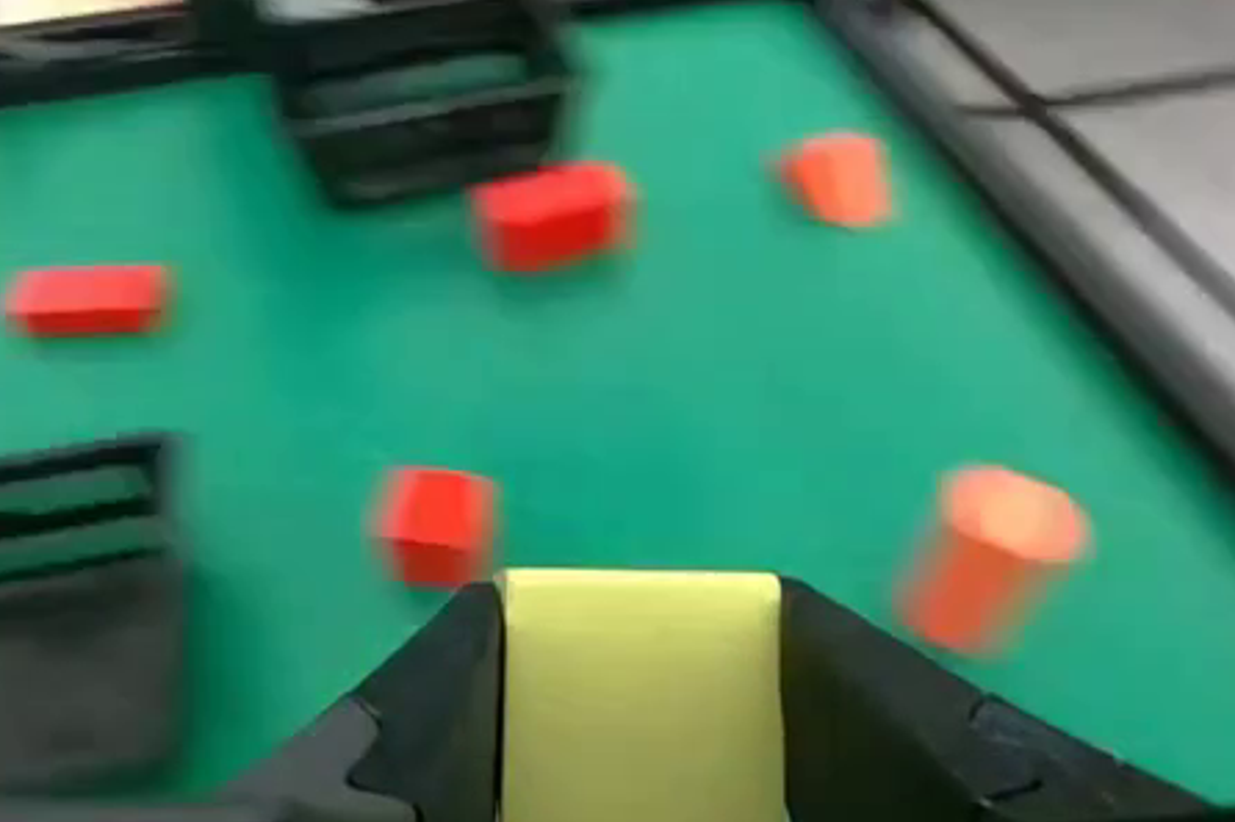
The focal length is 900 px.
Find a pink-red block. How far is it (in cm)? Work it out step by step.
Location: (436, 513)
Opposite edges: (430, 586), (437, 470)
Span in pixels = √((437 − 430)² + (586 − 470)²) = 116 px
Real span ≈ 3.9 cm
Depth = focal length × real span ÷ span in pixels = 900 × 3.9 ÷ 116 = 30.3 cm
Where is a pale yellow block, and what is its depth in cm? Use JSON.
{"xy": [643, 704], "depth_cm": 9.1}
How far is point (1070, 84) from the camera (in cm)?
208.5
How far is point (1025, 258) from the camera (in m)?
0.407
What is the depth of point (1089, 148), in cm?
192.4
